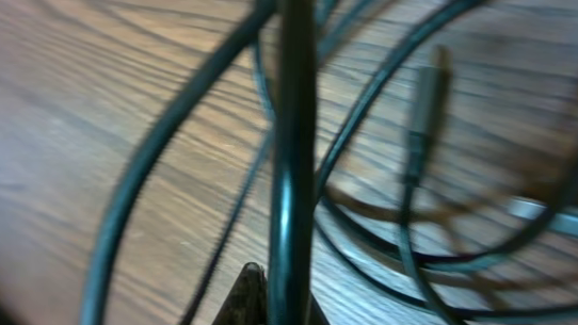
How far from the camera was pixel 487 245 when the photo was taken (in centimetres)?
11.9

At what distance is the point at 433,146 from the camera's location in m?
0.119

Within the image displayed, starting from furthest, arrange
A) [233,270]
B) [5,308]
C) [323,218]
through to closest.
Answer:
[5,308]
[233,270]
[323,218]

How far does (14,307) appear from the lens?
1.255 feet

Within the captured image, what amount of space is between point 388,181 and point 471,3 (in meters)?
0.063

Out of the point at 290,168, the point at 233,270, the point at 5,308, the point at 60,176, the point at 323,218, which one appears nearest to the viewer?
the point at 290,168

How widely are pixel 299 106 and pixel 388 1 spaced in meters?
0.072

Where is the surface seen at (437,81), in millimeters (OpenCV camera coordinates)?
(48, -26, 112)

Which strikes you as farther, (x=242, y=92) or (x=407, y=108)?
(x=242, y=92)

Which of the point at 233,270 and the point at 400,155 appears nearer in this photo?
the point at 400,155

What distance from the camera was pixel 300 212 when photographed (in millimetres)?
63

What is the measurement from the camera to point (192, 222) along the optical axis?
0.191 m

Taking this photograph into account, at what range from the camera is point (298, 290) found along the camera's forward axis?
2.51 inches

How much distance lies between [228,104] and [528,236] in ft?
0.403

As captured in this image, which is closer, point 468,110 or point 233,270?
point 468,110

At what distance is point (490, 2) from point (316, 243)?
108 mm

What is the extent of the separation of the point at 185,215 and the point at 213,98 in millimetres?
72

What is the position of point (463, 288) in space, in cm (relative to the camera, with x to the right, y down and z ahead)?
(6.3, 4.6, 12.7)

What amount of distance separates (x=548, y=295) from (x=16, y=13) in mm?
320

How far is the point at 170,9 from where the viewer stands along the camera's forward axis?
0.518ft

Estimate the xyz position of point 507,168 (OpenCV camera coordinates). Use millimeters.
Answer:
(69, 2, 110)

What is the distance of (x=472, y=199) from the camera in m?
0.118

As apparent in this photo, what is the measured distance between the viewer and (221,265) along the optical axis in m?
0.189
